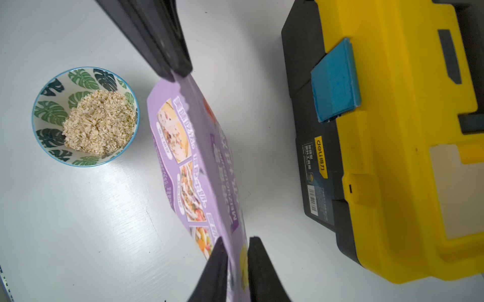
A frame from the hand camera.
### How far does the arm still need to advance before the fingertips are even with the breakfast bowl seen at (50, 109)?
Approx. 15.4 centimetres

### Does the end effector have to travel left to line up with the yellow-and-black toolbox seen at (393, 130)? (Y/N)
N

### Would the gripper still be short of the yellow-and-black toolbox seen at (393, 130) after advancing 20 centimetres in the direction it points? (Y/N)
N

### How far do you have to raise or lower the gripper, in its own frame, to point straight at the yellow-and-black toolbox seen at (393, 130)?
3.8 centimetres up

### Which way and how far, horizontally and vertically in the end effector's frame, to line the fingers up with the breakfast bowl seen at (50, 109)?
24.6 centimetres to the left; 3.1 centimetres up

